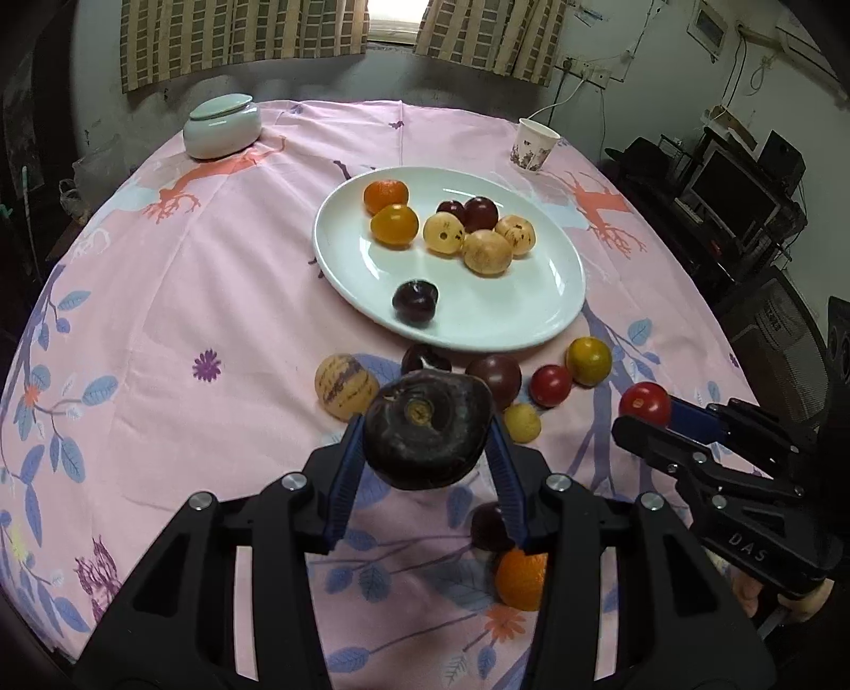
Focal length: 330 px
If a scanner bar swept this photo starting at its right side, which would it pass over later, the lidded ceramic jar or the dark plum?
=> The lidded ceramic jar.
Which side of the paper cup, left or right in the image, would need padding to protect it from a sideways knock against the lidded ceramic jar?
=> Left.
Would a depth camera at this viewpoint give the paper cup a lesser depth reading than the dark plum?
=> No.
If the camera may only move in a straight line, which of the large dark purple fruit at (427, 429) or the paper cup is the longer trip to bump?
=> The paper cup.
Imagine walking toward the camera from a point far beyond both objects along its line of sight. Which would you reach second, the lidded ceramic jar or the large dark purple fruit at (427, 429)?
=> The large dark purple fruit.
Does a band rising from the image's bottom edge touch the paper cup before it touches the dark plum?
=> No.
